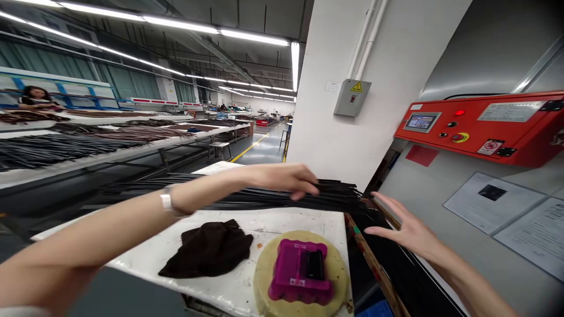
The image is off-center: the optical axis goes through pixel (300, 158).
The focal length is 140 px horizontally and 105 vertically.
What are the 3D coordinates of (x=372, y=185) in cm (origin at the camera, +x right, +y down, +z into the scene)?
(102.1, 51.1, 199.4)

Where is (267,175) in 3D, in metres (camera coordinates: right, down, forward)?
(-0.043, 0.029, 0.182)

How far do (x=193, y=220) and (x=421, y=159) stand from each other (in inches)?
64.34

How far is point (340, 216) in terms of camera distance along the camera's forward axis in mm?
532

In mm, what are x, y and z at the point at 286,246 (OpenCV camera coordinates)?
(-29, 259, 312)

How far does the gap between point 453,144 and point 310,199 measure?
0.808 m

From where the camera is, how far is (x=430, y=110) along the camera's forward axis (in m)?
0.827

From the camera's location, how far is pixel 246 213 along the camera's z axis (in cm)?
48.6

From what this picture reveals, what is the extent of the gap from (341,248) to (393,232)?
225 mm

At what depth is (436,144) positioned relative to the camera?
79.3 centimetres

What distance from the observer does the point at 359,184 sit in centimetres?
131.3

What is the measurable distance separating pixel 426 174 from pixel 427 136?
0.413 metres

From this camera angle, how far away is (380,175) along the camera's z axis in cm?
224.4

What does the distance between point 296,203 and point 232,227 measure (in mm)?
233

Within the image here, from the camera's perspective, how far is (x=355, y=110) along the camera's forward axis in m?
0.917

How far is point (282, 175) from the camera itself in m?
0.193

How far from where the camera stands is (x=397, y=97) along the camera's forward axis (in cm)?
89.3
